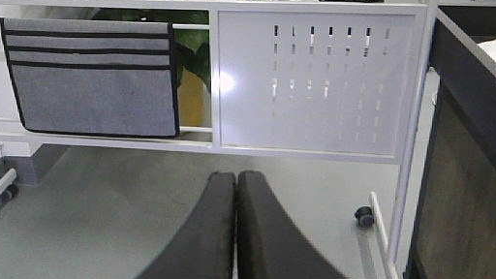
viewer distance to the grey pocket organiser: 112 cm.
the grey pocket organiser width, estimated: 40 cm.
